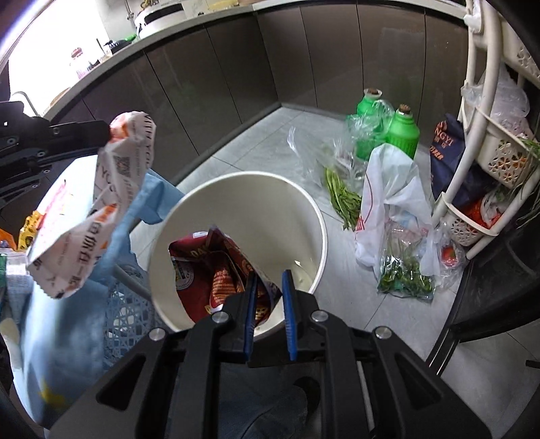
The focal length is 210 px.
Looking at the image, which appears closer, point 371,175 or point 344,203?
point 371,175

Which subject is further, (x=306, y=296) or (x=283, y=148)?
(x=283, y=148)

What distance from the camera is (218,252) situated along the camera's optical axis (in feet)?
0.433

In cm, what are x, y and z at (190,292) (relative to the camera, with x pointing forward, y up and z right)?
(12.7, -4.6, -5.3)

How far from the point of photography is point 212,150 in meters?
1.124

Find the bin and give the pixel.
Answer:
(243,188)

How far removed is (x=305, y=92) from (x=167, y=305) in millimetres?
1303

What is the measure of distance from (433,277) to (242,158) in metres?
1.014

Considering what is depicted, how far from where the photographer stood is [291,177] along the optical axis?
2.969 feet

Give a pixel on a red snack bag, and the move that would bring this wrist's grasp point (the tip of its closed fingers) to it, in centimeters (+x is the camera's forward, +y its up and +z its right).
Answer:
(216,266), offset (0.5, 0.8, -3.7)

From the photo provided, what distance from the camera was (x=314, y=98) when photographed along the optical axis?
3.499 ft

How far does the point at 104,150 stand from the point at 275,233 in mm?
273

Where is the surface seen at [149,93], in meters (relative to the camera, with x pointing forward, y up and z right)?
(0.678, 0.595, -0.550)

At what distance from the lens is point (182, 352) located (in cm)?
6.4

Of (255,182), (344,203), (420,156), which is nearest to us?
(255,182)

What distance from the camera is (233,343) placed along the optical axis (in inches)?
2.66

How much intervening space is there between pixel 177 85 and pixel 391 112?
0.921 m

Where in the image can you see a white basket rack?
[492, 134]

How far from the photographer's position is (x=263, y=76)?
42.19 inches

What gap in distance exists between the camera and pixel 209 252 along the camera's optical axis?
0.133 meters
